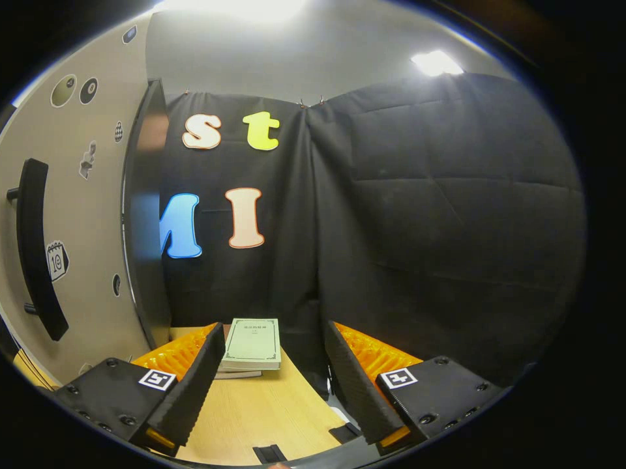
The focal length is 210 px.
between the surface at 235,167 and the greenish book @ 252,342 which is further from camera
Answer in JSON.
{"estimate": "surface at 235,167"}
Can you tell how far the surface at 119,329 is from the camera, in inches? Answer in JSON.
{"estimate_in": 7.9}
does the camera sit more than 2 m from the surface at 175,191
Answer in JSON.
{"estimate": false}
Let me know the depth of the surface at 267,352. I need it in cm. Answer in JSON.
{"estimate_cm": 47.7}
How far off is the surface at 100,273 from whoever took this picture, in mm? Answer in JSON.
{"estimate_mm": 180}
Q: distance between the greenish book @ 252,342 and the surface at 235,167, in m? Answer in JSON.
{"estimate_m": 0.804}
